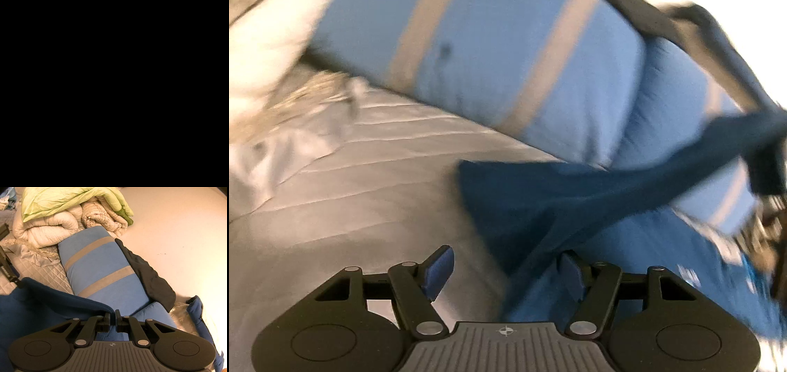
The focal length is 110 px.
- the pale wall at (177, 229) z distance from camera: 0.65 m.
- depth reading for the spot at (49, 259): 0.51 m.
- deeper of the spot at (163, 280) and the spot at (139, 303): The spot at (163, 280).
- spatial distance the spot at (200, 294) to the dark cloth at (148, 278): 0.44 m.
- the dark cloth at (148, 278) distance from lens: 0.50 m.
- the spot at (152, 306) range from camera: 0.43 m.
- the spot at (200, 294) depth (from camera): 0.54 m.
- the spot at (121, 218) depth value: 0.71 m.
